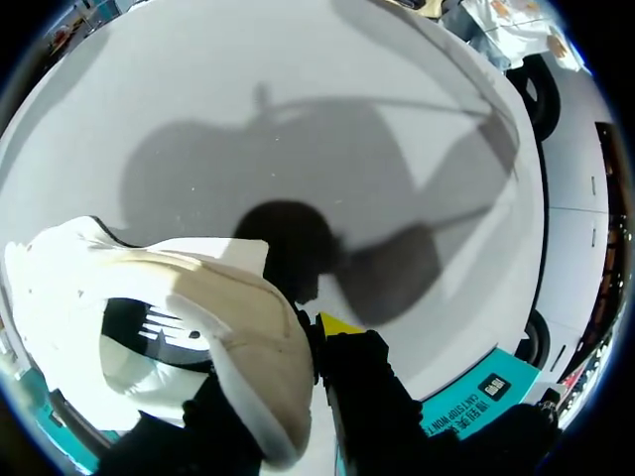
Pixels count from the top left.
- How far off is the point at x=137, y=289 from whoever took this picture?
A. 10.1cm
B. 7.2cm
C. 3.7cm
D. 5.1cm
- B
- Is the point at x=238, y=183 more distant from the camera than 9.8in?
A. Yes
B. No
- B
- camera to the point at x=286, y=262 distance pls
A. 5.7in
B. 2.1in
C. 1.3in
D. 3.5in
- A
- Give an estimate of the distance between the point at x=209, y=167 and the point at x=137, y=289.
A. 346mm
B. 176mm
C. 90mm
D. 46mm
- C
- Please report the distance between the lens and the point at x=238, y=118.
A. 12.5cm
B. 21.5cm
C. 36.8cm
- A
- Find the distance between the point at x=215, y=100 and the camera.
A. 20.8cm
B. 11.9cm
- B
